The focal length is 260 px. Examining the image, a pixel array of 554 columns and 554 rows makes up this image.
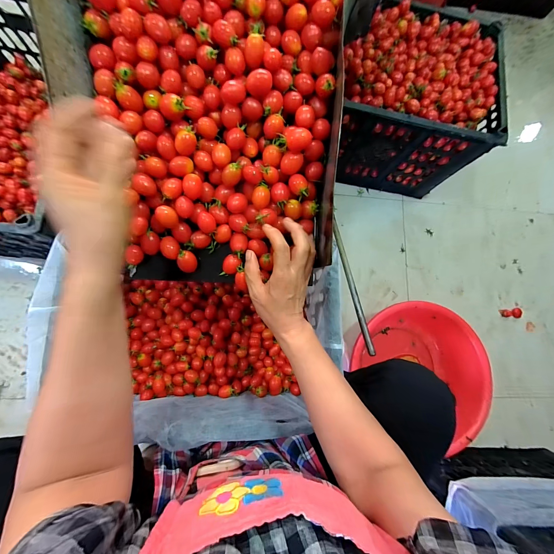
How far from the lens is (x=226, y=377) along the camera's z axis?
552 mm

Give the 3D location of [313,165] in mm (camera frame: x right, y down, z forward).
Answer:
(47, -145, 335)

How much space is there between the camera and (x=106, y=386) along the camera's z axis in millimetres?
235

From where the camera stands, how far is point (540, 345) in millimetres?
796

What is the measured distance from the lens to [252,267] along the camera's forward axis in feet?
1.090

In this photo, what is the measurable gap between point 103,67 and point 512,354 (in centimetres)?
112.9

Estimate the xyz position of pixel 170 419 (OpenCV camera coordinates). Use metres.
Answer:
(-0.174, 0.230, 0.423)

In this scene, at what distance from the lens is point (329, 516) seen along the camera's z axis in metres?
0.206

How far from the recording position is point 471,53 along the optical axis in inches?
22.65

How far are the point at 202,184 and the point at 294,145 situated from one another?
0.123 metres

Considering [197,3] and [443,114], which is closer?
[197,3]

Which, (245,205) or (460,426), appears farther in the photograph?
(460,426)

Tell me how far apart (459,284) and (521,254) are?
227mm

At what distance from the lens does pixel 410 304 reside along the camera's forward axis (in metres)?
0.659

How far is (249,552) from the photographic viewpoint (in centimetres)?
20.4

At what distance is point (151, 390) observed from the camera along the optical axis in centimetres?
52.3

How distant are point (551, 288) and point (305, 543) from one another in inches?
40.27

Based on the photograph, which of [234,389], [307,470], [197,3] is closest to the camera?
[197,3]

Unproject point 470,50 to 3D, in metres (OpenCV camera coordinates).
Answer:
(0.428, -0.503, 0.577)

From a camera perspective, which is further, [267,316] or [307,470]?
[307,470]

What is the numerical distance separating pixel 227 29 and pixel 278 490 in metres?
0.472

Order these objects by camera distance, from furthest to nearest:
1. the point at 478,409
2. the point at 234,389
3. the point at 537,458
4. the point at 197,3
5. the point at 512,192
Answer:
1. the point at 512,192
2. the point at 537,458
3. the point at 478,409
4. the point at 234,389
5. the point at 197,3

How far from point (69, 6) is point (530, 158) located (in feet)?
3.999
